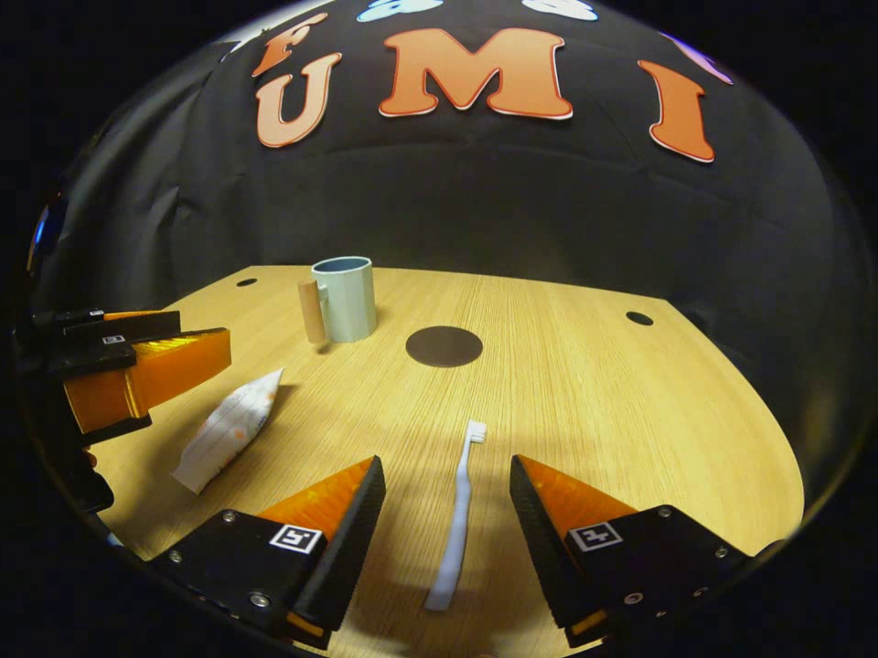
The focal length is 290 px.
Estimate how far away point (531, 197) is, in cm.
46.6
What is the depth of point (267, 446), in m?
0.197
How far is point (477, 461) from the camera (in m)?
0.201
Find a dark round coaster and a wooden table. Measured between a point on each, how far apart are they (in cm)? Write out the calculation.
Dark round coaster: at (443, 346), depth ≈ 34.9 cm
Wooden table: at (586, 393), depth ≈ 27.2 cm
Difference in the image plane ≈ 15.7 cm
Depth difference = 34.9 − 27.2 = 7.7 cm
Distance = √(difference in the image plane² + depth difference²) = √(15.7² + 7.7²) = 17.5 cm
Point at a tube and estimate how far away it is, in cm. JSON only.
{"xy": [224, 429], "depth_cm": 17.8}
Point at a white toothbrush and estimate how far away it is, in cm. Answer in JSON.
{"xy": [458, 512], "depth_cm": 15.8}
